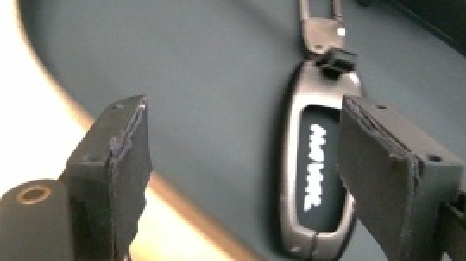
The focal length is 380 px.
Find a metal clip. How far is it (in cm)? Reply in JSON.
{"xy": [323, 30], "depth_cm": 19.3}
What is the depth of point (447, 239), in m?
0.068
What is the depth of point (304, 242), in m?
0.157
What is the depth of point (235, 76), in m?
0.188
